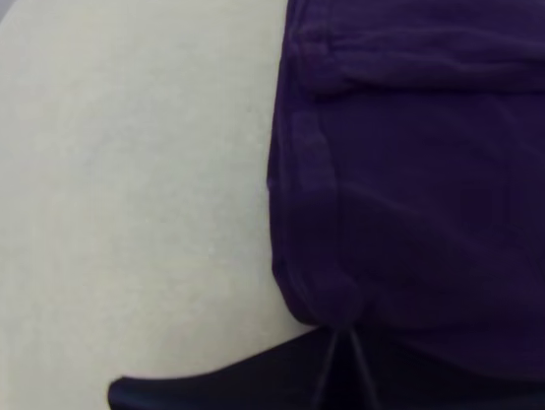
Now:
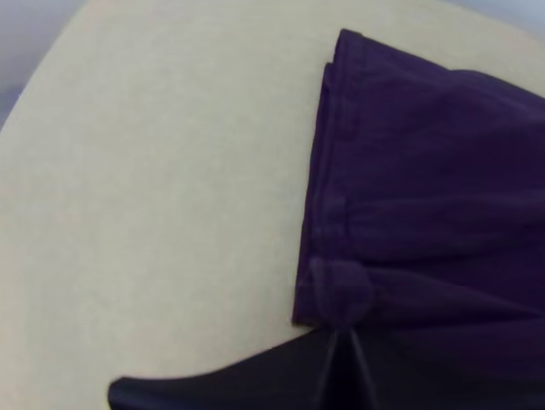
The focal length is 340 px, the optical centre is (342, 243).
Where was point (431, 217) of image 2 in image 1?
[428, 44]
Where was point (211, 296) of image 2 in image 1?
[168, 146]
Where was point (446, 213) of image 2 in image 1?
[445, 42]
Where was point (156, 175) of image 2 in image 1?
[119, 49]
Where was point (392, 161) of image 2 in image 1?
[377, 0]
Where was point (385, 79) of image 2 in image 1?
out of view
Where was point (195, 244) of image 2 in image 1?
[154, 99]
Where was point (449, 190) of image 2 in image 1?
[445, 26]
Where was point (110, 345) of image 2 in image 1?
[54, 228]
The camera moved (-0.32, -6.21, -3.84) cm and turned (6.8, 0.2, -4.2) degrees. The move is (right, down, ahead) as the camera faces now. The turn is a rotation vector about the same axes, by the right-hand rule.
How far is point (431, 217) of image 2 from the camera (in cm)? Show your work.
Same point in image 1: (428, 44)
Lens distortion: too large to triangulate
Depth ≈ 19.3 cm
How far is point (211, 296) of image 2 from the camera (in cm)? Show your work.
Same point in image 1: (168, 146)
Lens distortion: too large to triangulate
Depth ≈ 17.7 cm
